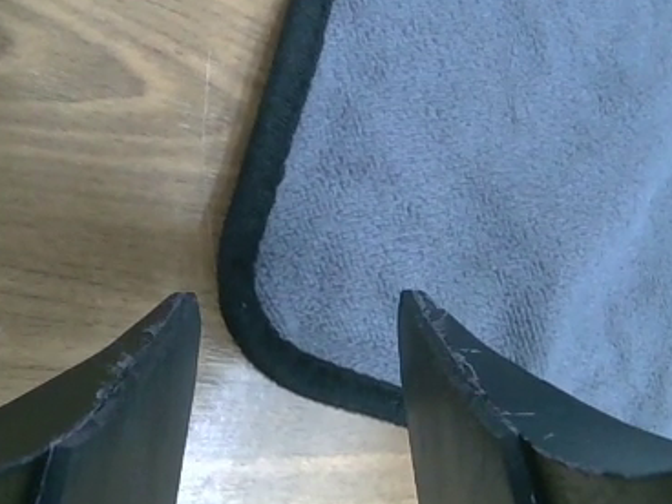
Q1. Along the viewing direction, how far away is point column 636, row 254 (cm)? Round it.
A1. Close to 24cm.

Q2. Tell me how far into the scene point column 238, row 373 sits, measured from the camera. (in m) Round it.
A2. Looks like 0.17m.

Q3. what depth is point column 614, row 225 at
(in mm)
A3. Roughly 233mm from the viewpoint.

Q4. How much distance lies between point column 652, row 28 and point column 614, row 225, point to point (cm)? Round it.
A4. Close to 7cm.

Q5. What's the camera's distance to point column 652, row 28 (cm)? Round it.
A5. I'd estimate 23cm.

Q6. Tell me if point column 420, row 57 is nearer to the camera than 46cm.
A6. Yes.

